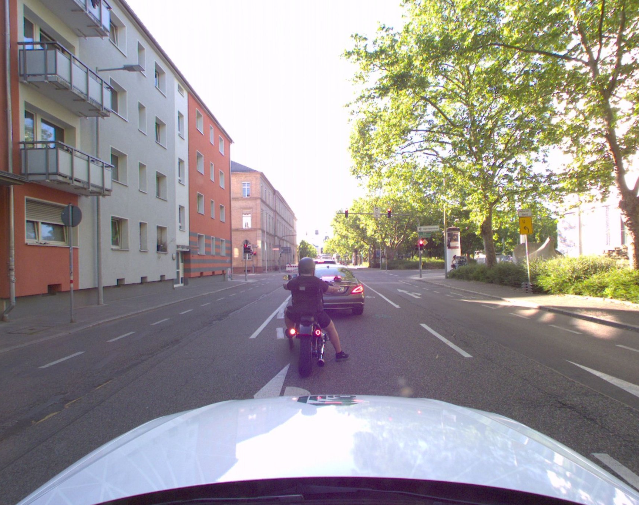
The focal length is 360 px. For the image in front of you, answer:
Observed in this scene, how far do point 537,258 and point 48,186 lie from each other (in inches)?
781

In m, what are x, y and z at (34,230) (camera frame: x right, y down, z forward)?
(-8.71, -0.65, 11.01)

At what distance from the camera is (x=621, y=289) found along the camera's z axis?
1066cm

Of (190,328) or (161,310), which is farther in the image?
(161,310)

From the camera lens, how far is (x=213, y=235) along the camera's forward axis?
88.5 feet

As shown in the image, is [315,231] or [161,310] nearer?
[161,310]

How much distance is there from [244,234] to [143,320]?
129ft

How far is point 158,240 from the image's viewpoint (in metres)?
18.3

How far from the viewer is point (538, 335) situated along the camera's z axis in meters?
7.18

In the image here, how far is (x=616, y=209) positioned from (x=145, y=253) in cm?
1854

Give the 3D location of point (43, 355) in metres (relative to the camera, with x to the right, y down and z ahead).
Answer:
(-5.00, 1.85, 6.51)

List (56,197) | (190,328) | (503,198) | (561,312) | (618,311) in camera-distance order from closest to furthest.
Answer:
(190,328), (618,311), (561,312), (56,197), (503,198)

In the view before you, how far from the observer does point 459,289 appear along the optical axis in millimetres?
18562

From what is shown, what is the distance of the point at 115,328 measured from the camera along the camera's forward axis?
905 cm

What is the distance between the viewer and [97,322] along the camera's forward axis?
9897mm

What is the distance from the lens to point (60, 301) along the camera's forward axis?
11.8m

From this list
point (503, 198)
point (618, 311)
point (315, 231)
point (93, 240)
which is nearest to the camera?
point (618, 311)

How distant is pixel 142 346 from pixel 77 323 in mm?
4008

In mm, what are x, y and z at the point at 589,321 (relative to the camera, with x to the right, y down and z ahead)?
(6738, 1691, 8865)

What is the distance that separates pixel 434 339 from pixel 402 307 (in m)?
4.50

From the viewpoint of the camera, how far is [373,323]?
8.60 m

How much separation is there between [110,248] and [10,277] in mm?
4659
